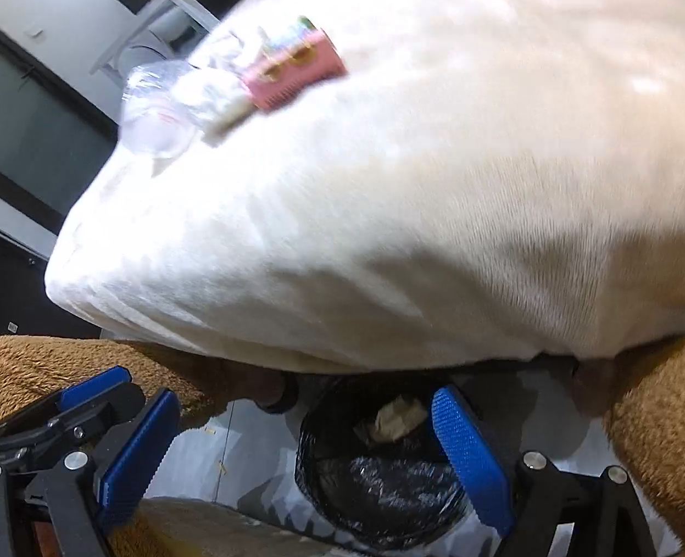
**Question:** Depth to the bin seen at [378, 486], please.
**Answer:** 0.466 m

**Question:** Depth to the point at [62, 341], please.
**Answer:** 0.283 m

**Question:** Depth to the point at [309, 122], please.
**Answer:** 0.178 m

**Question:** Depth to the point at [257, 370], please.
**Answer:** 0.501 m

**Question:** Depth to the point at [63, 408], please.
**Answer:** 0.156 m

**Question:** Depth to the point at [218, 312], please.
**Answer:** 0.209 m

